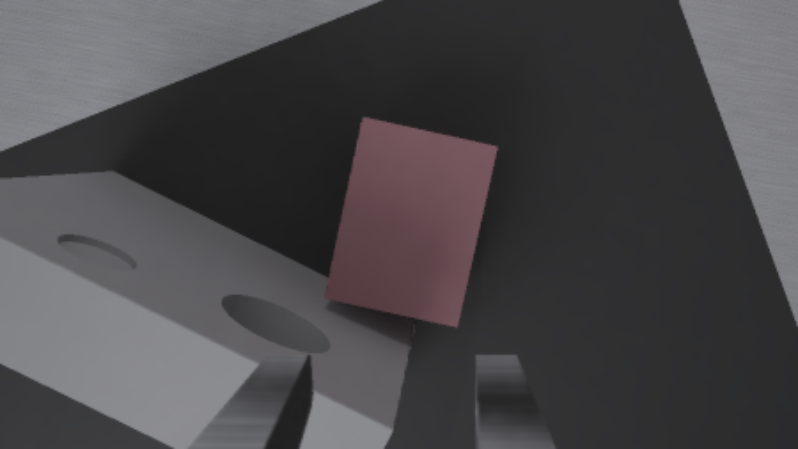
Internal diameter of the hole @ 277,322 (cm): 4.9
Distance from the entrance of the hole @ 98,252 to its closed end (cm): 0.3
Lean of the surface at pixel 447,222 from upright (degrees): 90
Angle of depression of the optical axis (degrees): 83
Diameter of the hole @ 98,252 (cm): 3.0
